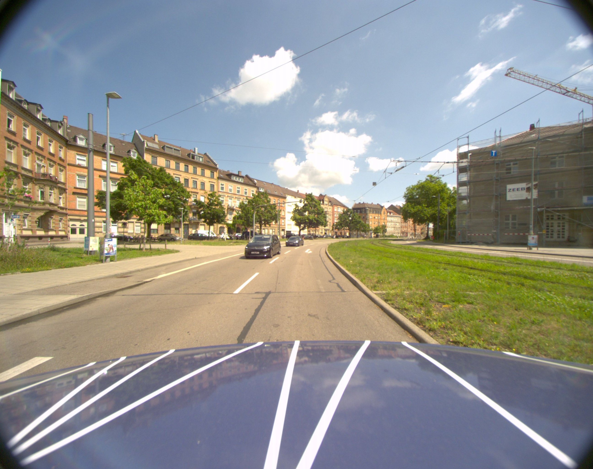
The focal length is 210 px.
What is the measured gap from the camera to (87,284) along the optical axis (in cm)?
709

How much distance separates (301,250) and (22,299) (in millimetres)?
17730

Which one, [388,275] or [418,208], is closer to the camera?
[388,275]

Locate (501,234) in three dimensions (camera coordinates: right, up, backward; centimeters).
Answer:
(2625, 33, -2684)

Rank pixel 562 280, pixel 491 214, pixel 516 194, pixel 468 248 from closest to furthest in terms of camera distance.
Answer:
pixel 562 280 → pixel 468 248 → pixel 516 194 → pixel 491 214

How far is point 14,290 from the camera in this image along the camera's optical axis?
236 inches

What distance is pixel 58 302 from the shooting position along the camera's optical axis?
518 centimetres

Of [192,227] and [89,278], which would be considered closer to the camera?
[89,278]

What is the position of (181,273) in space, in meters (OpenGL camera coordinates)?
(-5.33, -1.67, -9.58)

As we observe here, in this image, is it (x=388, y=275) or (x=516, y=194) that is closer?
(x=388, y=275)

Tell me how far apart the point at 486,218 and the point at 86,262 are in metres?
38.7

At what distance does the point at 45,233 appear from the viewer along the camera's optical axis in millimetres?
28585

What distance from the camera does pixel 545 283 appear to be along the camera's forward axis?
6.48 metres

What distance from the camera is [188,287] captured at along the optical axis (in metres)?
6.92

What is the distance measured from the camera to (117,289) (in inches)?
264

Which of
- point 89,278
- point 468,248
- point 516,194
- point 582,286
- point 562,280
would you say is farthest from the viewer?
point 516,194

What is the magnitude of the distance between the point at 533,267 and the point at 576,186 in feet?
76.0

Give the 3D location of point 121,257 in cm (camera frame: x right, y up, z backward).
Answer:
(-1185, -135, -1399)

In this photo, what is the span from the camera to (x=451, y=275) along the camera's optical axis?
697cm

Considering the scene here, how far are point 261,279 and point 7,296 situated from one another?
266 inches

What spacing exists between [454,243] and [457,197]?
255 inches

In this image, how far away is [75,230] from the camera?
3459 centimetres

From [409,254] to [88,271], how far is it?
717 inches
